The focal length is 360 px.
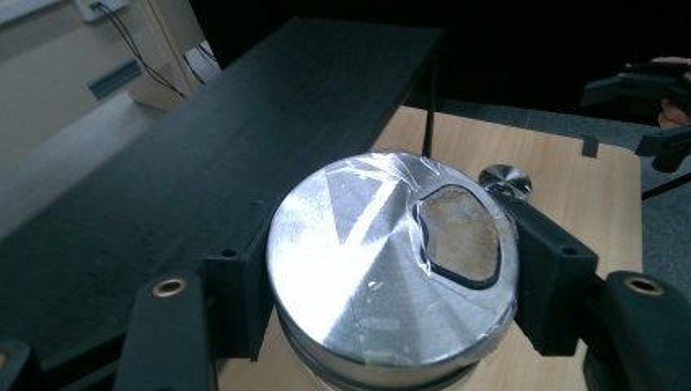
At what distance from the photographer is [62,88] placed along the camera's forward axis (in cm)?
129.4

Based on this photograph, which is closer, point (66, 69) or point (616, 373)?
point (616, 373)

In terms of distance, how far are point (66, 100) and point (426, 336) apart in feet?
5.527

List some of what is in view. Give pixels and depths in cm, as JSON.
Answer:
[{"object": "shiny round metal lid", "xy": [391, 269], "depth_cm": 7.6}]

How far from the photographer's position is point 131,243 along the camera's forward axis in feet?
0.903

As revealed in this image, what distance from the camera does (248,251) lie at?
0.076m

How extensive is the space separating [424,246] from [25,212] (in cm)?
202.6

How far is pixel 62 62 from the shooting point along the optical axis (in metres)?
1.270

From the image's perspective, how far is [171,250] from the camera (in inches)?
10.47

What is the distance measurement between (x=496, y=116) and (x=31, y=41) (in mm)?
1792

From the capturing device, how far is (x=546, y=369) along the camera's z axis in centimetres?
39.9

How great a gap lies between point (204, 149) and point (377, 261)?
31.4 cm

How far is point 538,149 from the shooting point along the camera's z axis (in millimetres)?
637

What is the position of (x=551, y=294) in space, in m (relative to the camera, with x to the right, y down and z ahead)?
(0.043, 0.021, 0.074)

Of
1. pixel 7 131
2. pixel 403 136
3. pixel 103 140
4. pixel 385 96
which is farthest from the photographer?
pixel 103 140

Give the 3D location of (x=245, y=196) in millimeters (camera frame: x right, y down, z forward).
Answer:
(-84, 0, 295)

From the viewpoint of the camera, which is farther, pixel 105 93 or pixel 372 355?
pixel 105 93

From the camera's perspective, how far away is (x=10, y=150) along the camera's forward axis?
1.214 meters
